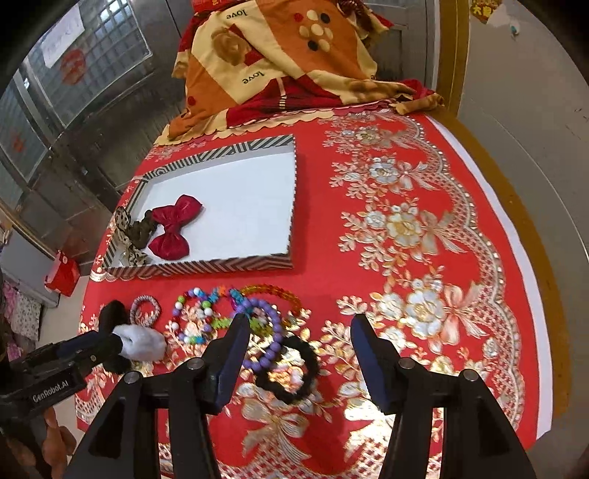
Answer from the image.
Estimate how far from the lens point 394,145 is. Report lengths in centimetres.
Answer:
34.1
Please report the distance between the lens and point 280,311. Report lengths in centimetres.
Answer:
23.9
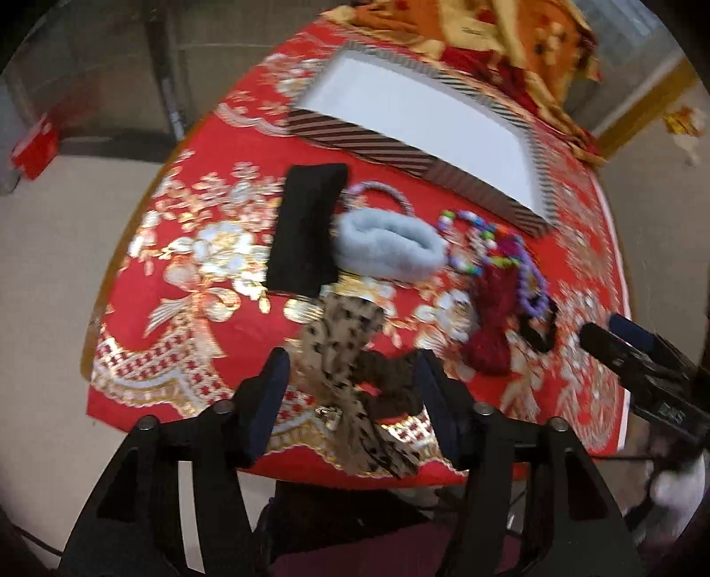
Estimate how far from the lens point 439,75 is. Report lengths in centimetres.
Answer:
30.5
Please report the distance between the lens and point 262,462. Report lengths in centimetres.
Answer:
15.9
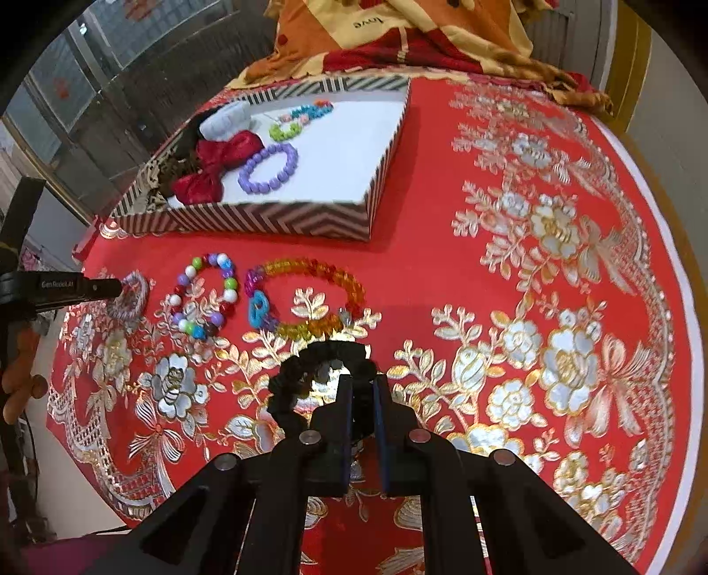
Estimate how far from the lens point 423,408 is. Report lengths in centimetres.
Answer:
13.5
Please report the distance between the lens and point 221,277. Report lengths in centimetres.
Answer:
18.8
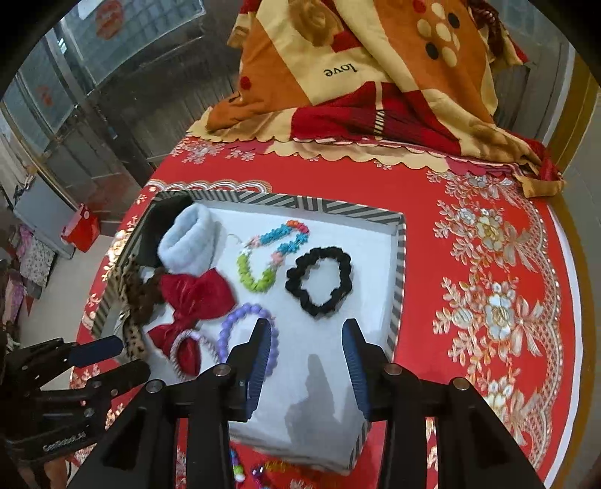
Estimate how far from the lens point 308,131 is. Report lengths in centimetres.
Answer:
32.0
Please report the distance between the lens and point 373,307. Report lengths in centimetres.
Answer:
20.3
